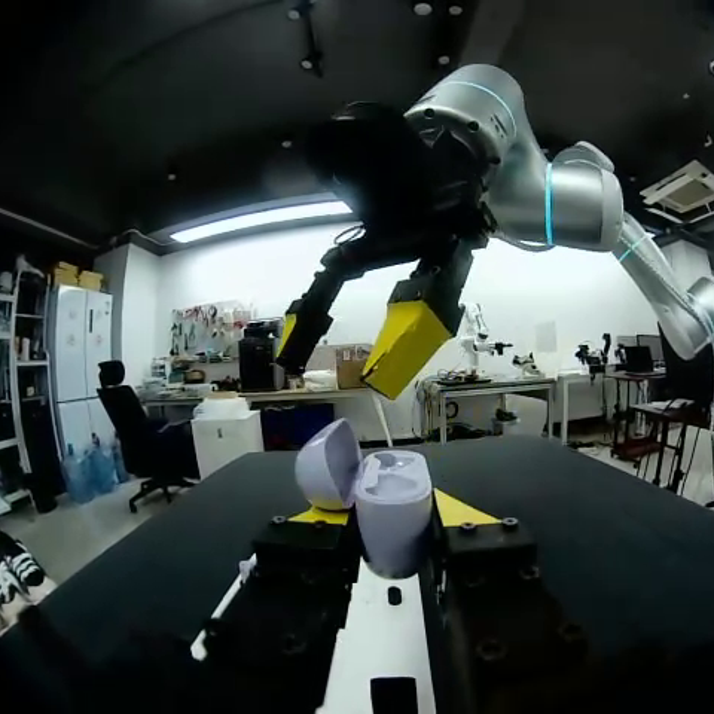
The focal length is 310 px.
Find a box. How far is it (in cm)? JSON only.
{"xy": [350, 356], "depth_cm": 243.0}
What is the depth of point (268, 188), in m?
2.596
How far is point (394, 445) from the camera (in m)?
3.102
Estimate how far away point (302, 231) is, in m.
3.067
